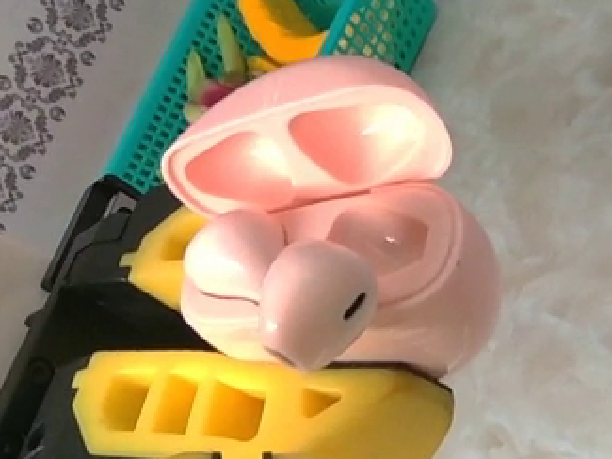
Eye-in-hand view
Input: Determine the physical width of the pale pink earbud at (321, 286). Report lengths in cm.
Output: 1.4cm
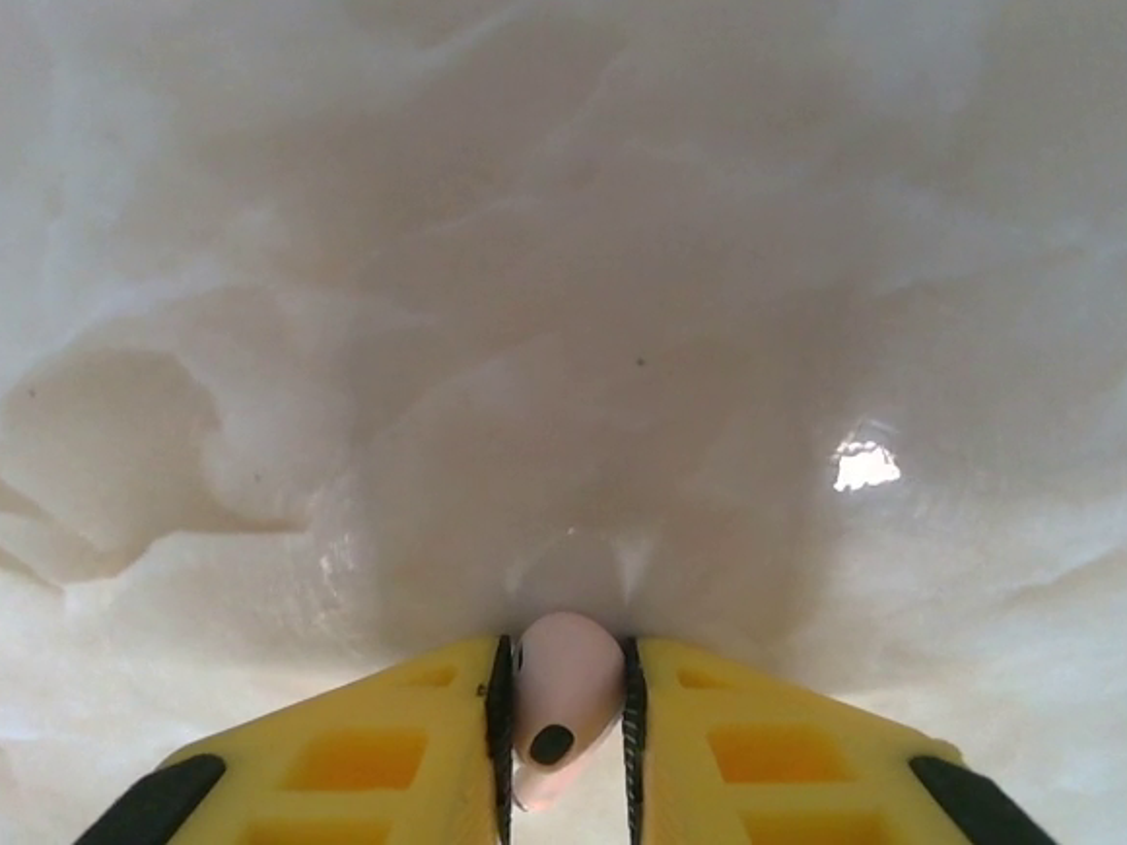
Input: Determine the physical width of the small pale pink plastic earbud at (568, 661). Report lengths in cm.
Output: 1.1cm
